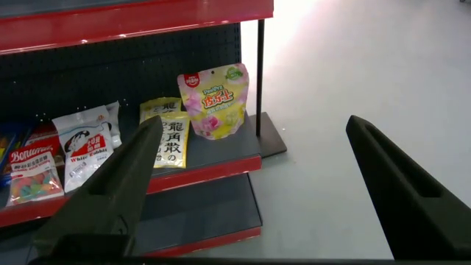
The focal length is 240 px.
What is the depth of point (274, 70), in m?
1.652
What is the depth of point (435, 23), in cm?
208.4
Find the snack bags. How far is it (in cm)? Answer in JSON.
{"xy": [213, 99], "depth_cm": 61.4}
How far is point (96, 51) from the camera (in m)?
0.648
